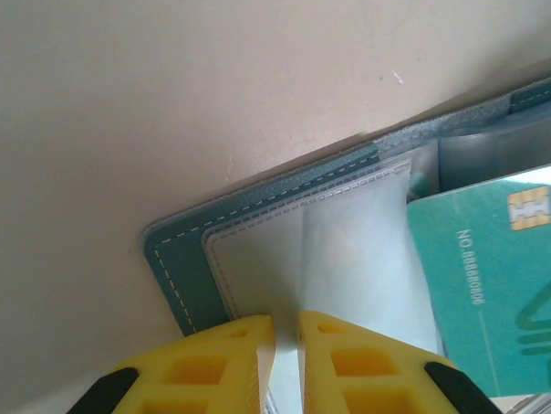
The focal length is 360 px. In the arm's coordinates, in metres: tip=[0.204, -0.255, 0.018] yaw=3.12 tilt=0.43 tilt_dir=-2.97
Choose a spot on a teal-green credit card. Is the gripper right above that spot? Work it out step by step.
Teal-green credit card: at (489, 239)
Spot straight below the gripper: (280, 327)
Gap right in the picture: about 0.050 m
Gap up in the picture: about 0.023 m
Picture right, in the arm's axes = (cos(yaw), sin(yaw)) = (cos(3.12), sin(3.12)) = (-1.000, 0.022)
Picture up, in the arm's axes = (-sin(yaw), cos(yaw)) = (-0.022, -1.000)
Move = gap right * picture right + gap up * picture up = 0.050 * (-1.000, 0.022) + 0.023 * (-0.022, -1.000) = (-0.051, -0.022) m
Target = tip + move = (0.204, -0.255) + (-0.051, -0.022) = (0.153, -0.277) m
Length of the move = sqrt((-0.051)^2 + (-0.022)^2) = 0.056 m
Lined up (within 0.02 m)? 0.056 >= 0.02, so no
